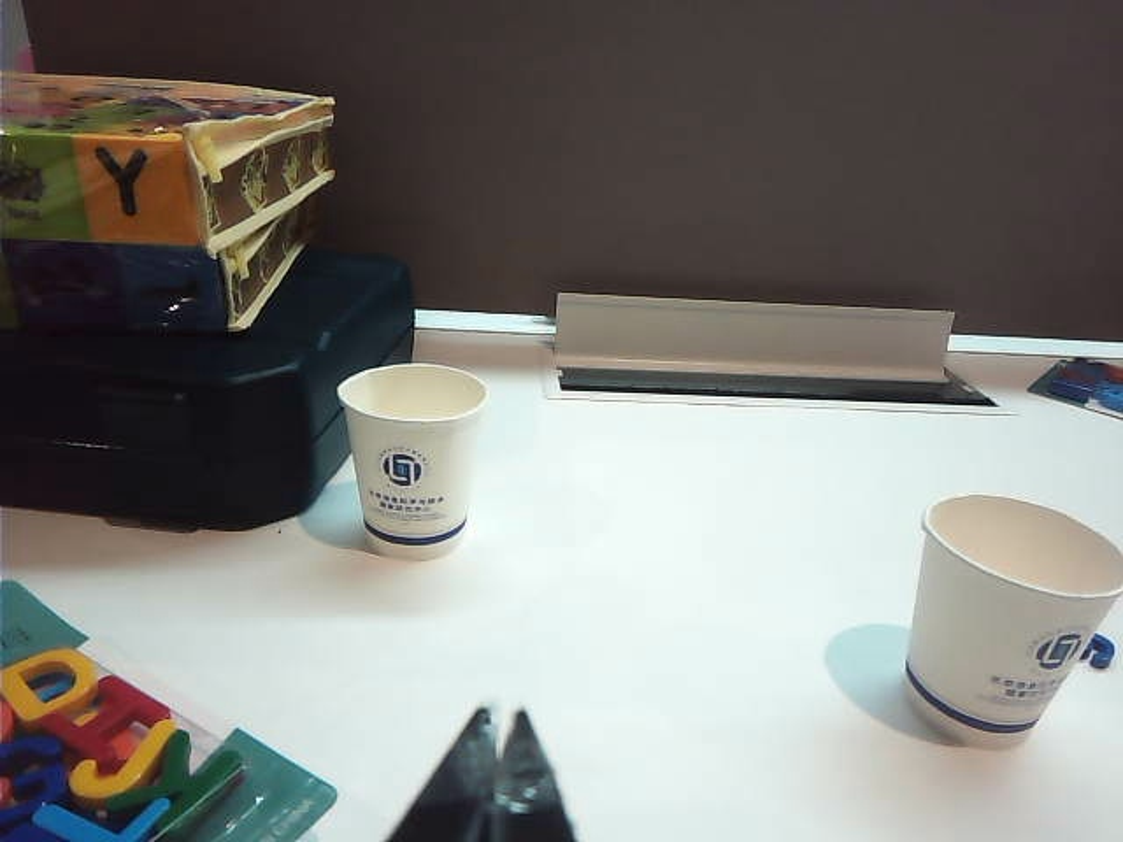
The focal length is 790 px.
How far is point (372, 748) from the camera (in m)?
0.30
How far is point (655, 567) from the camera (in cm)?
42.4
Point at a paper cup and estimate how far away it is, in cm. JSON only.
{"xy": [1020, 586], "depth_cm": 28.6}
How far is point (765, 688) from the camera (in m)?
0.35
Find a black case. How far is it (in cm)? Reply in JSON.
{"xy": [165, 430], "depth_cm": 39.8}
